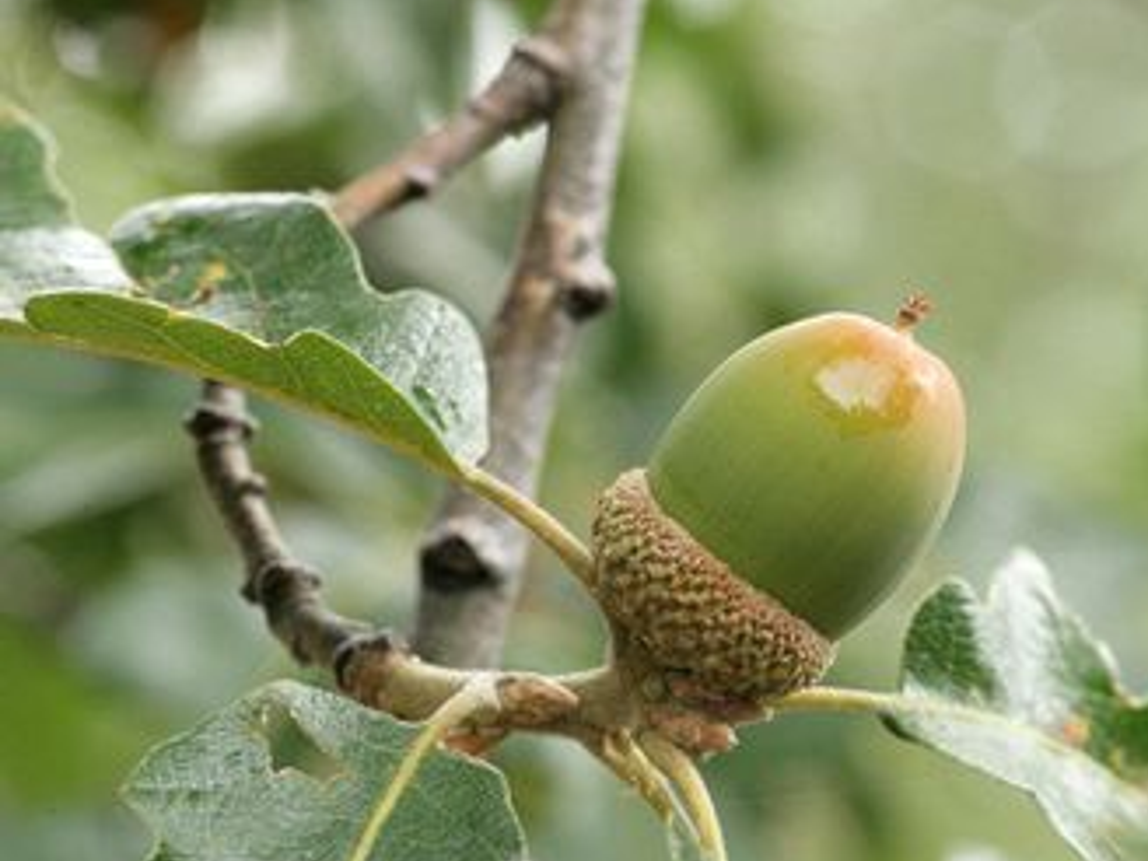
Determine the length of the acorn at (778, 509). Use m.
0.03 m.

What width must the gripper clear to close on the acorn at (778, 509), in m?
0.02 m.

How far back from the lens is the acorn at (778, 509), in m?
0.25 m.

